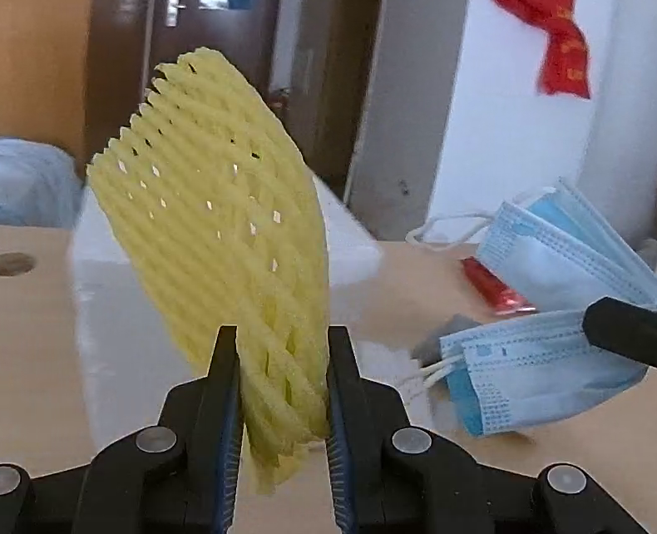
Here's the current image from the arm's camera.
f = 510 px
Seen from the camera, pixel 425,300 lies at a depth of 58.4 centimeters.
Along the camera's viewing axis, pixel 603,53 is 178.3 centimeters out.
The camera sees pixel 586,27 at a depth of 170.8 centimeters.
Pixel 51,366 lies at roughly 37.7 centimeters from the camera.
